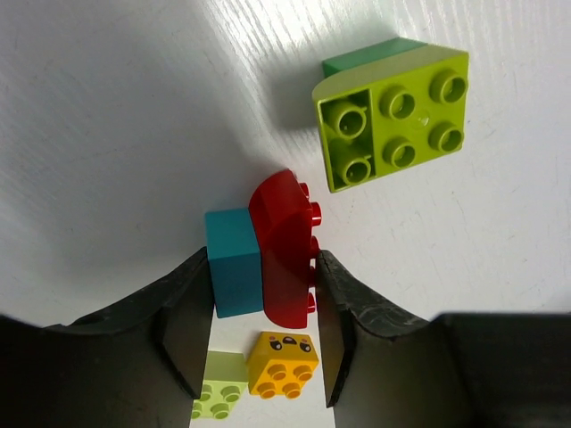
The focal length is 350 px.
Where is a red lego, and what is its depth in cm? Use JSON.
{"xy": [284, 216], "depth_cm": 12.5}
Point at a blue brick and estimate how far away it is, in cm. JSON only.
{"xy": [235, 260], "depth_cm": 12.9}
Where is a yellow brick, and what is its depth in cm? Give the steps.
Pixel: (282, 361)
Opposite edges: (248, 365), (316, 365)
Apparent span = 316 - 248 = 68 px
True span ≈ 3.9 cm
Distance from the camera = focal length * true span / apparent span = 350 * 3.9 / 68 = 20.1 cm
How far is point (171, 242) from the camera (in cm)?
15.4
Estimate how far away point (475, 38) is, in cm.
13.8
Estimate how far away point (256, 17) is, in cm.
11.5
